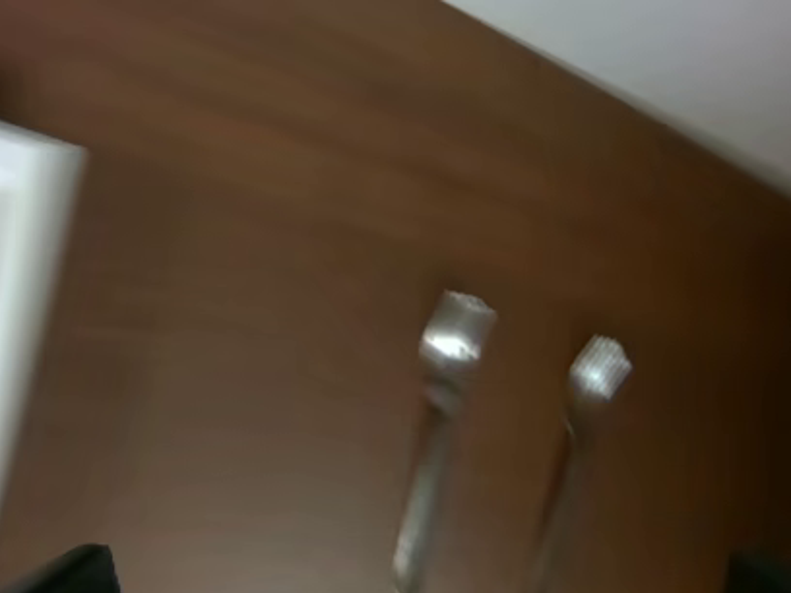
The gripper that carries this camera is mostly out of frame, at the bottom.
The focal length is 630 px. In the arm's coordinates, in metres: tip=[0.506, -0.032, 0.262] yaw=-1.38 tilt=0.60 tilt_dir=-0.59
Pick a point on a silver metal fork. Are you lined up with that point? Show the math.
Silver metal fork: pixel (460, 326)
Going straight down, the gripper lands at: (196, 403)
Error right in the picture ≈ 0.159 m
Error up in the picture ≈ 0.044 m
Picture right, in the arm's axes = (cos(yaw), sin(yaw)) = (cos(-1.38), sin(-1.38)) = (0.190, -0.982)
Picture up, in the arm's axes = (-sin(yaw), cos(yaw)) = (0.982, 0.190)
Move = error right × picture right + error up × picture up = 0.159 × (0.190, -0.982) + 0.044 × (0.982, 0.190) = (0.073, -0.148) m
New position = tip + move = (0.506, -0.032) + (0.073, -0.148) = (0.579, -0.180) m
Distance to move = √(0.073² + (-0.148)²) = 0.165 m
Lined up (within 0.02 m)? 0.165 ≥ 0.02, so no
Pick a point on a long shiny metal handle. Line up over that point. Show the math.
Long shiny metal handle: pixel (411, 551)
Going straight down, the gripper lands at: (196, 403)
Error right in the picture ≈ 0.129 m
Error up in the picture ≈ -0.097 m
Picture right, in the arm's axes = (cos(yaw), sin(yaw)) = (cos(-1.38), sin(-1.38)) = (0.190, -0.982)
Picture up, in the arm's axes = (-sin(yaw), cos(yaw)) = (0.982, 0.190)
Move = error right × picture right + error up × picture up = 0.129 × (0.190, -0.982) + (-0.097) × (0.982, 0.190) = (-0.071, -0.145) m
New position = tip + move = (0.506, -0.032) + (-0.071, -0.145) = (0.435, -0.177) m
Distance to move = √((-0.071)² + (-0.145)²) = 0.161 m
Already lined up (within 0.02 m)? 0.161 ≥ 0.02, so no
